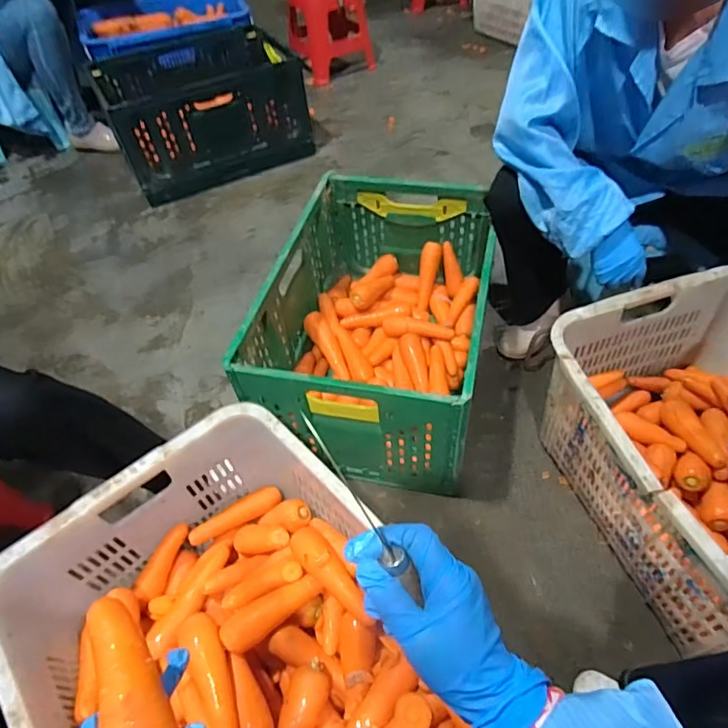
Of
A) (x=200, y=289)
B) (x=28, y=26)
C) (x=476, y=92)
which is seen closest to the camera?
(x=200, y=289)

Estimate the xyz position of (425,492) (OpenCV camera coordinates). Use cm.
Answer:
(11.7, 25.1, 91.5)

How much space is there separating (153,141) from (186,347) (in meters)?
0.76

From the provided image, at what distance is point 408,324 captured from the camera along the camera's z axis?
1.09 meters

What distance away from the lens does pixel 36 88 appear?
1.94 metres

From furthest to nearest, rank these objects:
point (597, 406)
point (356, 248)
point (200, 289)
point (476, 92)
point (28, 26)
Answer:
point (476, 92) > point (28, 26) > point (200, 289) > point (356, 248) > point (597, 406)

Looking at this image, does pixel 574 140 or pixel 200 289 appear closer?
pixel 574 140

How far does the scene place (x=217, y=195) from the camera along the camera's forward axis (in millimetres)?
1790

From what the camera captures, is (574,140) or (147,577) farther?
(574,140)

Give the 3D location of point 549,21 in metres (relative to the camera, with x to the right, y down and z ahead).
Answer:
(0.284, -0.509, 0.810)

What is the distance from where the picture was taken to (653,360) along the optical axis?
0.99m

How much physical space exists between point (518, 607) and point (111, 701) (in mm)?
674

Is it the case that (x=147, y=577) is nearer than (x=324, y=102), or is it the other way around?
(x=147, y=577)

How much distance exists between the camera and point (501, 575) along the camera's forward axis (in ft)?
2.70

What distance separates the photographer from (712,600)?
59.3 cm

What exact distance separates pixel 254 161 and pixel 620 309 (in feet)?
4.55

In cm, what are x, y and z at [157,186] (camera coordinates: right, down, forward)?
(-66.4, -55.2, 172.0)

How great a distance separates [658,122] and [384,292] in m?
0.61

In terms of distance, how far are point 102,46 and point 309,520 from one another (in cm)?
203.9

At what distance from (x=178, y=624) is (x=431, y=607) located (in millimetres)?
547

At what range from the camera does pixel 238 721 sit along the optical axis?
58.1 centimetres

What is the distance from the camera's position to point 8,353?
1304 mm

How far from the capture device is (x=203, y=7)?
7.519ft
